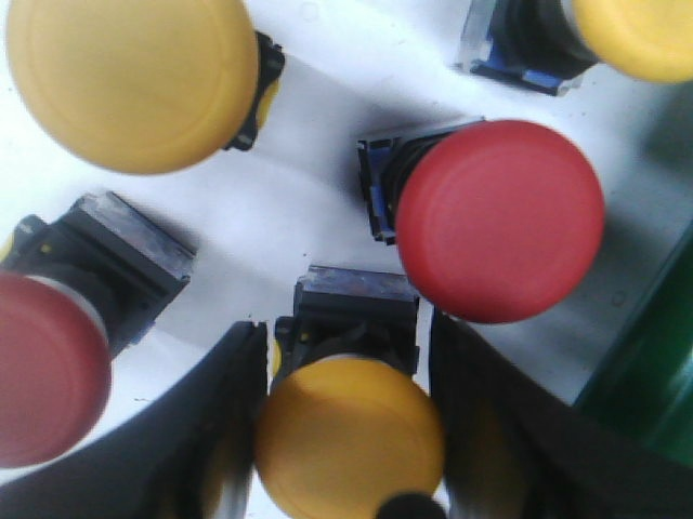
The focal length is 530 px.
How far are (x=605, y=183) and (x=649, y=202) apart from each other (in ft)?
0.055

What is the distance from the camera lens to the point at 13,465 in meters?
0.097

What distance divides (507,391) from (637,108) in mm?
121

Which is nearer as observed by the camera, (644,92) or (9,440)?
(9,440)

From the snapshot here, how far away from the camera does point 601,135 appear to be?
0.169m

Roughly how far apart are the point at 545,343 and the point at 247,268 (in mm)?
105

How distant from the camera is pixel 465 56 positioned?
150 mm

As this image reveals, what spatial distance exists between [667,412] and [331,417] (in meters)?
0.073

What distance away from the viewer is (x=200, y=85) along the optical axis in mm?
84

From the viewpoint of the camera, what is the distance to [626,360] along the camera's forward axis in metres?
0.120

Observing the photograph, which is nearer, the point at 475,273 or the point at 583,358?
the point at 475,273

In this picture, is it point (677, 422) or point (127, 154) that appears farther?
point (677, 422)

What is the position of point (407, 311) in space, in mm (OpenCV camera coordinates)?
(16, 20, 139)

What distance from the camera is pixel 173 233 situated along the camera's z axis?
0.165 metres

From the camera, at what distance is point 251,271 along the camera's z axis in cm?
17.0

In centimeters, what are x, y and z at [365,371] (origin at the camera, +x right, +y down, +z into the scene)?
(0.3, 2.6, 10.3)

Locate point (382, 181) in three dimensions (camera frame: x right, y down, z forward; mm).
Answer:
(9, -14, 133)

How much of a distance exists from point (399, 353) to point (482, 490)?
51mm

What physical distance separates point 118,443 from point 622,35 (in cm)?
9.9

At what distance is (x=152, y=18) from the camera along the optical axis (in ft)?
0.265

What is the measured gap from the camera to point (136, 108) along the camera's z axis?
84 millimetres

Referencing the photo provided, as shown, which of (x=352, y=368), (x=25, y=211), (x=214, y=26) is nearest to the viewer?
(x=214, y=26)

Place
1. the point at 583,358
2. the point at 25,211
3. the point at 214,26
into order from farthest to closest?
the point at 583,358, the point at 25,211, the point at 214,26
